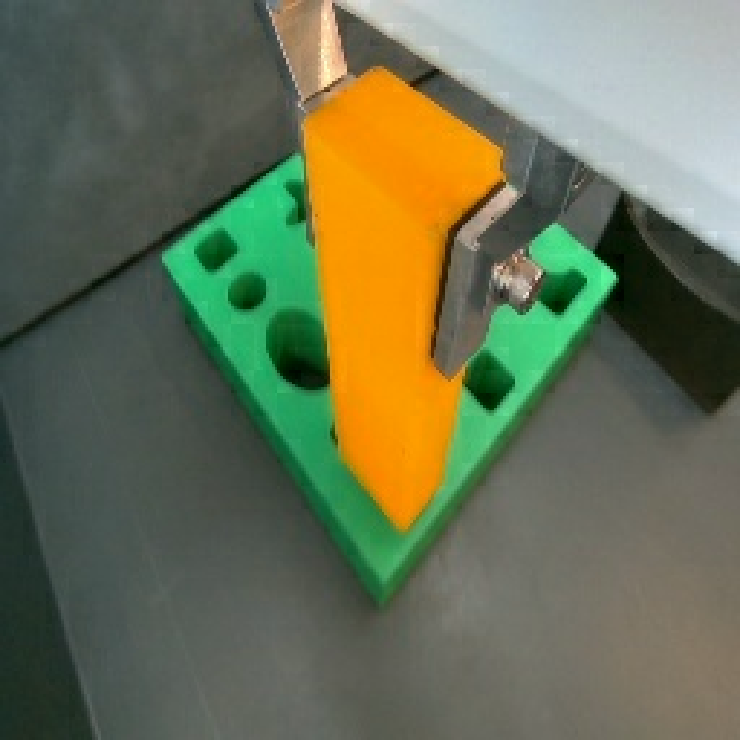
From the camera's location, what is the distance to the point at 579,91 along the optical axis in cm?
6.6

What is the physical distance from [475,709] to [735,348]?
242mm

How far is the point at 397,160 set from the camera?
120 mm

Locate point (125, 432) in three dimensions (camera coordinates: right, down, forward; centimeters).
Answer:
(-16.9, 3.2, 32.3)

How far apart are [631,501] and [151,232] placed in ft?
1.326

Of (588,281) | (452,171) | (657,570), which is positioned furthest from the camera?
(588,281)

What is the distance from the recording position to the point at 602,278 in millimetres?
316

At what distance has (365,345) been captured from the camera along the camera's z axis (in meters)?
0.162

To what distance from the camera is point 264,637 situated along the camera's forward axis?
10.49 inches

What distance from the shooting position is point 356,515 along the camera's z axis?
9.70 inches

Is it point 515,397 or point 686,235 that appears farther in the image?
point 686,235

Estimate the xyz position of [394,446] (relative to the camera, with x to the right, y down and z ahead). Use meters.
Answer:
(0.014, 0.023, 0.187)

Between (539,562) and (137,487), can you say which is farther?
(137,487)

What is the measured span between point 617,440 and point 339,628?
0.704 feet

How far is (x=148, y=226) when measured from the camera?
0.388 m

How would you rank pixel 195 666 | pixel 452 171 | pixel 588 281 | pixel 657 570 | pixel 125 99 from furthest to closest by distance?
pixel 125 99 → pixel 588 281 → pixel 657 570 → pixel 195 666 → pixel 452 171

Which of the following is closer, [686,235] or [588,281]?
[588,281]

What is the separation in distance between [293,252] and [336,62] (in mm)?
191

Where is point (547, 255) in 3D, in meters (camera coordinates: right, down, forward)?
(0.135, -0.064, 0.328)

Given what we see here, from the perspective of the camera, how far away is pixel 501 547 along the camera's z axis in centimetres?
28.8

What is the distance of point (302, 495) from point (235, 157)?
0.251 metres

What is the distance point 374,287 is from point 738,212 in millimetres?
93

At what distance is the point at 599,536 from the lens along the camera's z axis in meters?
0.290
